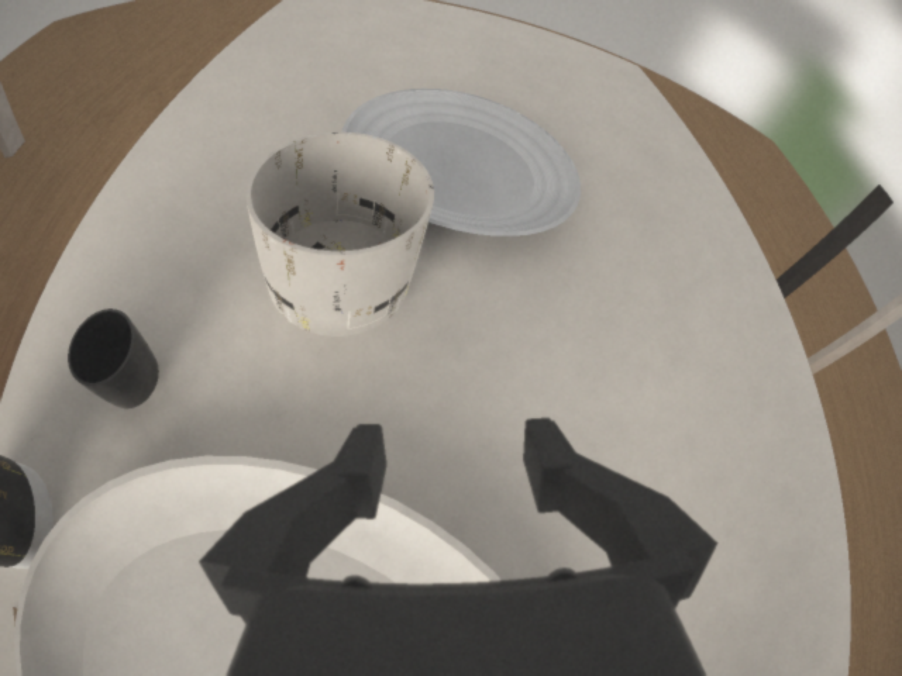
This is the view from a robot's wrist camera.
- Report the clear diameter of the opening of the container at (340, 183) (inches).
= 3.1
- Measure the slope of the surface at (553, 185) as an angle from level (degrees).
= 26
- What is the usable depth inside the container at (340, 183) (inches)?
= 2.4
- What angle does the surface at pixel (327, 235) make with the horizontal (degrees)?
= 0
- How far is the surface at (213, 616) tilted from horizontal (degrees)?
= 0
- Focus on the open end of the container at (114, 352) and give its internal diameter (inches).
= 1.4
